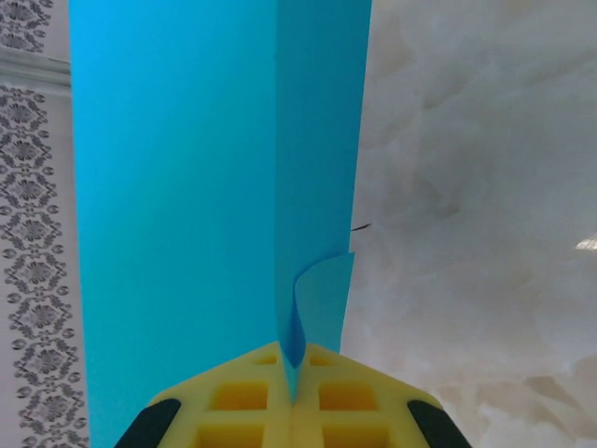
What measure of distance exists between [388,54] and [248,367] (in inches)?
5.70

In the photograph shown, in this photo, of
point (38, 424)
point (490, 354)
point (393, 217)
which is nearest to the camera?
point (490, 354)

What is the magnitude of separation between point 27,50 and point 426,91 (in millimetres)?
543

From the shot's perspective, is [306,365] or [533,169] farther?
[533,169]

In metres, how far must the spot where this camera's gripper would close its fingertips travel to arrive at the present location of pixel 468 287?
0.085

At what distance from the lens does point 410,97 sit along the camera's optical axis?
155 millimetres

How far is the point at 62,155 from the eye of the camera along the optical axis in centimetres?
53.3

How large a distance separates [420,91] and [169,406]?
14.5 centimetres

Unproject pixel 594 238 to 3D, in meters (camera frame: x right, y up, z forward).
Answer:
(0.095, -0.004, 0.114)

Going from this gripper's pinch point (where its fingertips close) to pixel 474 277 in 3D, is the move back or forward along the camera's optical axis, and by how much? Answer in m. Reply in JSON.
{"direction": "forward", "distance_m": 0.048}

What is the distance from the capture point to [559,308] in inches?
4.80

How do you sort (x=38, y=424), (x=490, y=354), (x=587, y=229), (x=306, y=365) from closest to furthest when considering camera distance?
1. (x=306, y=365)
2. (x=587, y=229)
3. (x=490, y=354)
4. (x=38, y=424)

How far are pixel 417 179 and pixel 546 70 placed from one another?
5.7 centimetres

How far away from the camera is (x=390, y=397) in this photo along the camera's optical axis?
65mm

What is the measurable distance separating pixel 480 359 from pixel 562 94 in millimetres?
98

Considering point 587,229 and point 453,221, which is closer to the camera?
point 587,229

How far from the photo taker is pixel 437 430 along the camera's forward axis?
0.056 m

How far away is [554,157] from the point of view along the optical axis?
0.120 m

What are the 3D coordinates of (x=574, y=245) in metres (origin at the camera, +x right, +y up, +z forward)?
(0.091, -0.006, 0.118)

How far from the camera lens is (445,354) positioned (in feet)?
0.499

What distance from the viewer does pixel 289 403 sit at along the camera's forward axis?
6.3 cm

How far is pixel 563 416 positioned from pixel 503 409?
1.9 cm

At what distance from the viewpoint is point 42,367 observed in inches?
18.82

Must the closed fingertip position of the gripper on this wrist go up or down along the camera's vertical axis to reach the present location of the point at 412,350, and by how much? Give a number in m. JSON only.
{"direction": "down", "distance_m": 0.021}

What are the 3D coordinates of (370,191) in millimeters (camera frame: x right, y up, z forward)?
(37, 17, 173)

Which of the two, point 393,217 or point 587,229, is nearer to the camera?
point 587,229

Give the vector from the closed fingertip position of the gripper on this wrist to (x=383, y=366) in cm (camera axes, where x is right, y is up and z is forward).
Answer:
(4.3, -3.2, 8.1)
